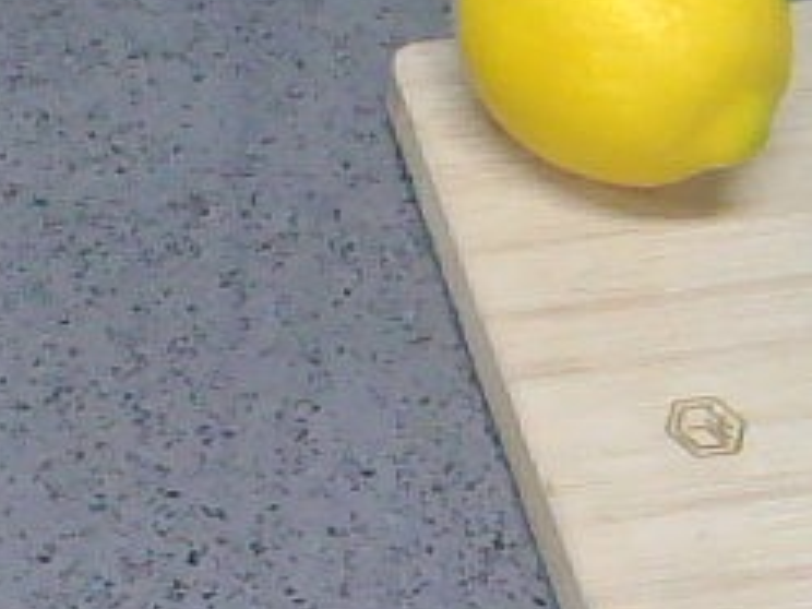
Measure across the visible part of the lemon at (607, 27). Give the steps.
Physical size ≈ 7.5 cm
Edges: (456, 27), (787, 27)
Apparent size = 787 - 456 = 331 px
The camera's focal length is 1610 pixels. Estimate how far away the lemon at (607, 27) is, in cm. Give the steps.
Depth = focal length * physical size / apparent size = 1610 * 7.5 / 331 = 36.5 cm
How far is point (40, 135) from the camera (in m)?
0.442
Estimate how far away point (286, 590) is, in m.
0.354
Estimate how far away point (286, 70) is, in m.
0.457
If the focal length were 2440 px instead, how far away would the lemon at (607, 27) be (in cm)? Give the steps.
Depth = focal length * physical size / apparent size = 2440 * 7.5 / 331 = 55.3 cm
